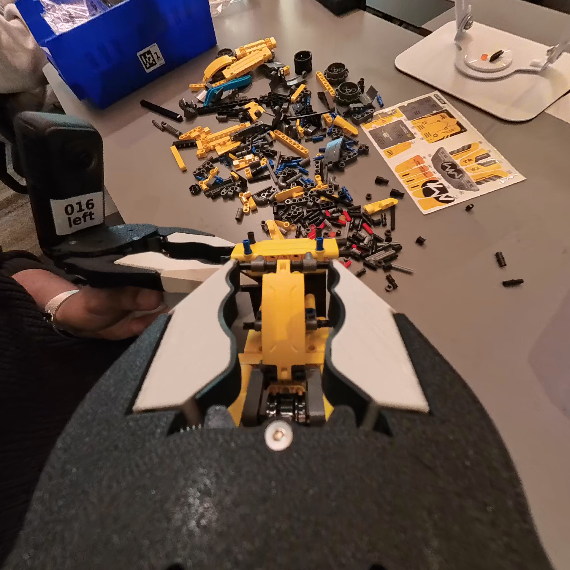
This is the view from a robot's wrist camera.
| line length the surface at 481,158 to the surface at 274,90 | 12.9 in |
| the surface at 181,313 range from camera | 3.6 in |
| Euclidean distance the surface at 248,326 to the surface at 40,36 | 28.7 in |
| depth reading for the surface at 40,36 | 17.9 in |
